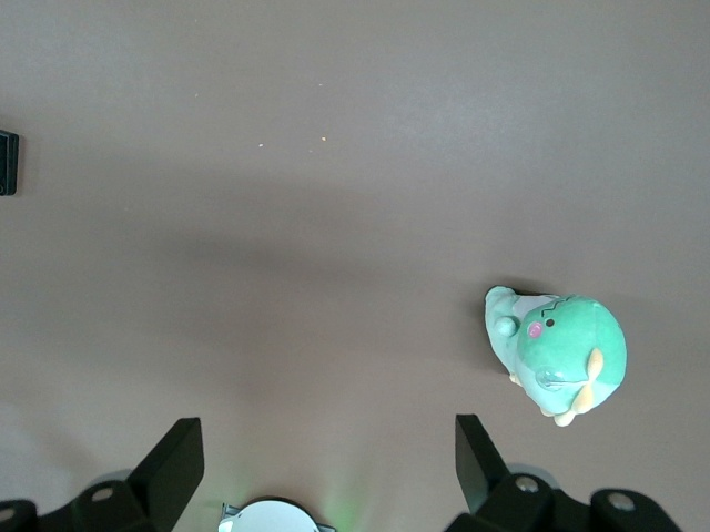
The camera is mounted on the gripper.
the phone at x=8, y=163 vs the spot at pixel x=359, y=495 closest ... phone at x=8, y=163
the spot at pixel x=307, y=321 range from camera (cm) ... 60.2
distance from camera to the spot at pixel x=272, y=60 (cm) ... 51.2
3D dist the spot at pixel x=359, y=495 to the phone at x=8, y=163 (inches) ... 27.1
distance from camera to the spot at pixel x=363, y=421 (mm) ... 640
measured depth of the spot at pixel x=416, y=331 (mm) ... 595
